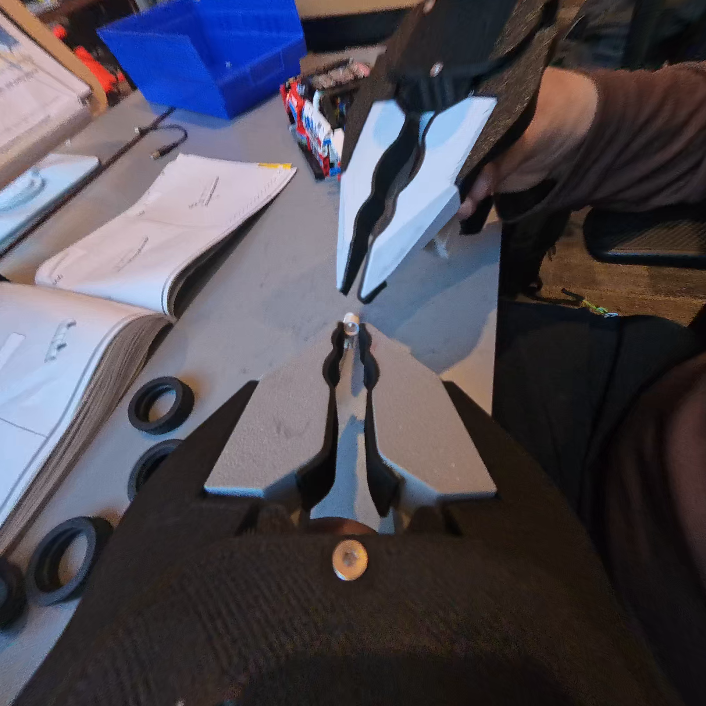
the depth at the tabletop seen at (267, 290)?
282 millimetres.
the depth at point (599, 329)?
297 millimetres.
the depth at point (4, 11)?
377 millimetres.
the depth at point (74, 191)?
445 millimetres.
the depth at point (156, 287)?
265 millimetres.
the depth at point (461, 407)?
86 millimetres.
